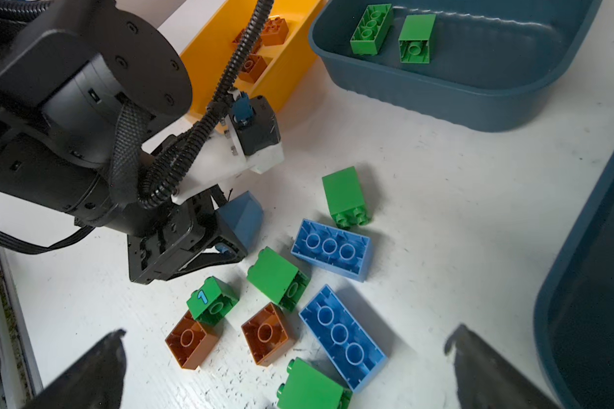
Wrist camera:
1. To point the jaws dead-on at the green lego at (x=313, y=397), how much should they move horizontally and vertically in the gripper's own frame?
Move the gripper 0.017 meters to the right and 0.148 meters down.
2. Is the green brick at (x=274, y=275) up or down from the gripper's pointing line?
To aim directly at the green brick at (x=274, y=275), the end effector must shift, in its own frame, down.
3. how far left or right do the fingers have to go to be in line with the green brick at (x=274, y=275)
For the green brick at (x=274, y=275): 0.011 meters to the left.
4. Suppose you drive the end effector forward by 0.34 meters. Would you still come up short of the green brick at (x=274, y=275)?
no
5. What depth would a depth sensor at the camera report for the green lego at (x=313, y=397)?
That's 0.222 meters.
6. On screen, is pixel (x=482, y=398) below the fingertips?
Yes.
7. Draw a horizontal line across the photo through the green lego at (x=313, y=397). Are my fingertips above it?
Yes.
